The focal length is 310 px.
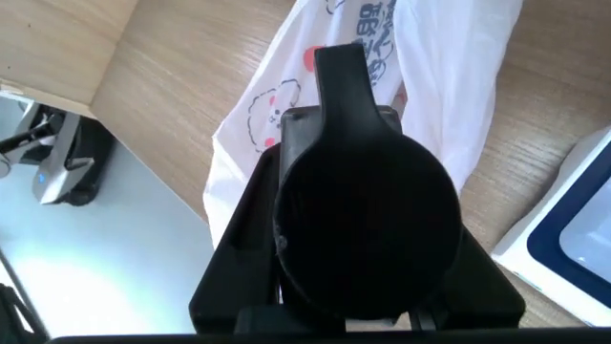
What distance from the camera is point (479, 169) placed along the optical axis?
0.813 ft

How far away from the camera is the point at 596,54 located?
22.7cm

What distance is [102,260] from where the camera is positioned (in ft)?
4.87

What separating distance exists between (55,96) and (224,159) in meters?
0.40

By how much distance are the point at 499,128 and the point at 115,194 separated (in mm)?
1701

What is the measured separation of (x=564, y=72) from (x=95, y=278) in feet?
5.97

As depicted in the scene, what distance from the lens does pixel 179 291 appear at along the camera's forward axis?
125.5 centimetres

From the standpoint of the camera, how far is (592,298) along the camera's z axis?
164 mm

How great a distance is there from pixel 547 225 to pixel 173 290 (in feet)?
4.47

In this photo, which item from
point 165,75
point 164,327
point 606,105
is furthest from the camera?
point 164,327

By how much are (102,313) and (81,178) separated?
64.7 centimetres

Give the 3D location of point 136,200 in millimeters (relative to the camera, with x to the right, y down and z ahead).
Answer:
(-792, 142, 1468)

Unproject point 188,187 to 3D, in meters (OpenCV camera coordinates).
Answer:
(-0.140, 0.021, 0.379)

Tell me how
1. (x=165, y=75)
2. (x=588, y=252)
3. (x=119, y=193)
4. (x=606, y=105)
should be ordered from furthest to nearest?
(x=119, y=193) → (x=165, y=75) → (x=606, y=105) → (x=588, y=252)

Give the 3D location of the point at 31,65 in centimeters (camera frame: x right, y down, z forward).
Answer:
(-38.9, -14.9, 44.2)

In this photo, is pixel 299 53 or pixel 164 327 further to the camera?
pixel 164 327

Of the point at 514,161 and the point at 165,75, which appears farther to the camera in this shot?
the point at 165,75

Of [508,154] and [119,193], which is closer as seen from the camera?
[508,154]

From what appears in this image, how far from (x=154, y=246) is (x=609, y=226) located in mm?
1480

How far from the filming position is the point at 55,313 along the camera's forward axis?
61.13 inches

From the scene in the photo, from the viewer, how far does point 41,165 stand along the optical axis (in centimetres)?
150.1

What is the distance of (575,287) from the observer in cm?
16.8

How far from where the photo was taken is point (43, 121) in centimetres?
152.7
